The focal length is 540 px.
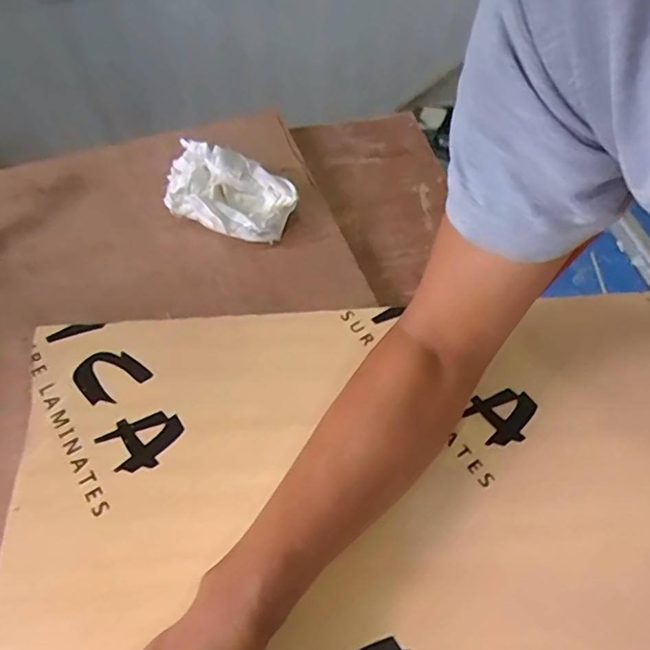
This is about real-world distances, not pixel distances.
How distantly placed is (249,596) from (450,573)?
0.152 metres

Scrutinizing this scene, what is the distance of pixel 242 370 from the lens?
0.476 metres

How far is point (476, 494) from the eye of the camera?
41.6 cm

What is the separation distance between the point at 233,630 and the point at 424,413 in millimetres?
184

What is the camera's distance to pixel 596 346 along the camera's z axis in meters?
0.492

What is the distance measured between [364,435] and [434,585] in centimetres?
12.0

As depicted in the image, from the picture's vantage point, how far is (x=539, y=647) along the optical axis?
359mm

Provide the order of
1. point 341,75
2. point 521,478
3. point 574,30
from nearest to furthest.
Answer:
point 574,30, point 521,478, point 341,75

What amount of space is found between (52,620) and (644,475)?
45.1 cm

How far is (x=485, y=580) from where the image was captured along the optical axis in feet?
1.258

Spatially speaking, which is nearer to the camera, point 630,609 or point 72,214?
point 630,609

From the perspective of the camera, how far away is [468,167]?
300mm

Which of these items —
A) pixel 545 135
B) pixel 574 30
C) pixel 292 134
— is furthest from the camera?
pixel 292 134

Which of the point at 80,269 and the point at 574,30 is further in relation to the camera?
the point at 80,269

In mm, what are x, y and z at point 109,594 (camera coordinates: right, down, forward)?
(-150, 188, 374)

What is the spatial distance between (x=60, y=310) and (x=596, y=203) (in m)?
0.470

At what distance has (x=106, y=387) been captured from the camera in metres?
0.457

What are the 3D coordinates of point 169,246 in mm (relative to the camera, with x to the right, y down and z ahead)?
(-167, -85, 577)

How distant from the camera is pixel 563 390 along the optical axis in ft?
1.539

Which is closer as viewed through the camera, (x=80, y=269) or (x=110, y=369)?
(x=110, y=369)

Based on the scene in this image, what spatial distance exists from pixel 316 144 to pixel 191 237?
0.211 meters

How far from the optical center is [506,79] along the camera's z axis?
0.806 feet

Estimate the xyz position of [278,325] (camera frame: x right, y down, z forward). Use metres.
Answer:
(-0.043, 0.000, 0.502)
